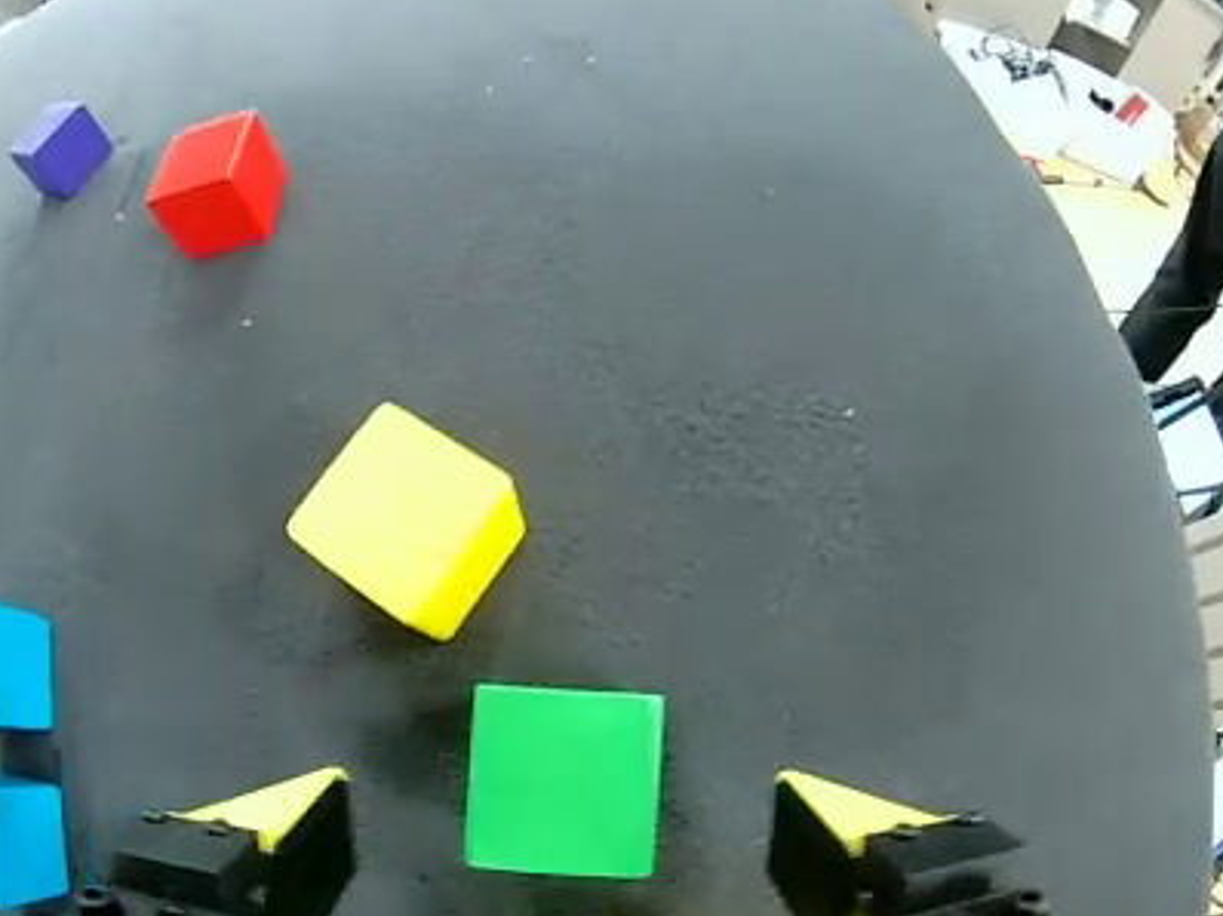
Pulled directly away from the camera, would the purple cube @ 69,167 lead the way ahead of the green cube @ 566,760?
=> yes
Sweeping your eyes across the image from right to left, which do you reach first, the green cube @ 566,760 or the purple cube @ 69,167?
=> the green cube
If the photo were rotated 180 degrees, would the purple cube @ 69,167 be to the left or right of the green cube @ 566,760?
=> right
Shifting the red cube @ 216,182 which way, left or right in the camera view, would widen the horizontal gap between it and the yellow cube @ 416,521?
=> left
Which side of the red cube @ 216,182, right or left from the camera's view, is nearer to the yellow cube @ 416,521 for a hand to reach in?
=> right
